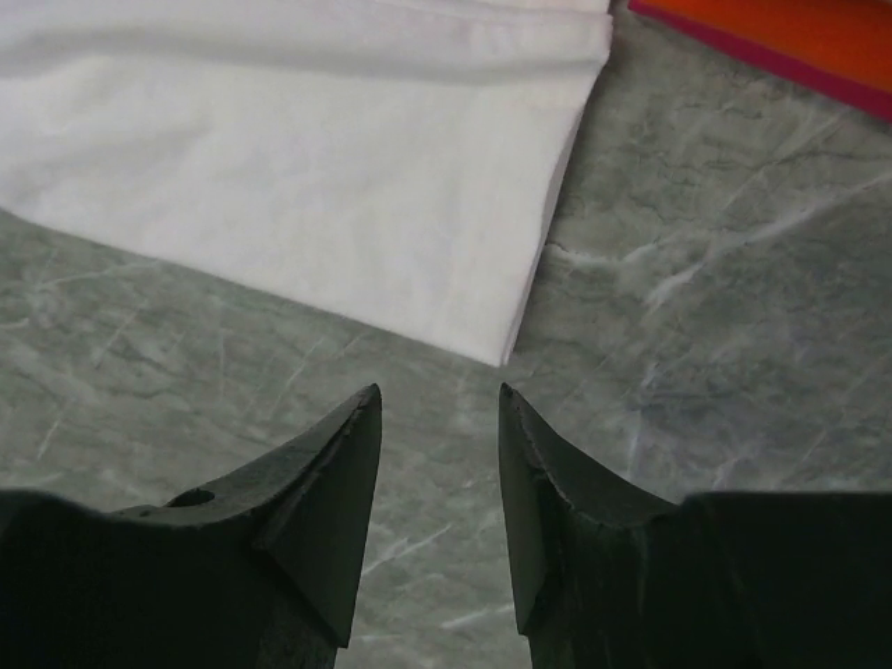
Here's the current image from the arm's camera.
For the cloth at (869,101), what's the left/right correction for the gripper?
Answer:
Looks like 117 millimeters to the right.
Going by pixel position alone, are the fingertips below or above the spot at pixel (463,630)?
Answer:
In the photo, the fingertips are above the spot at pixel (463,630).
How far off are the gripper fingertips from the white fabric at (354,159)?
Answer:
95 millimeters.
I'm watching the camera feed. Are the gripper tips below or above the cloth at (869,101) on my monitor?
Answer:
The gripper tips appear below the cloth at (869,101) in the image.
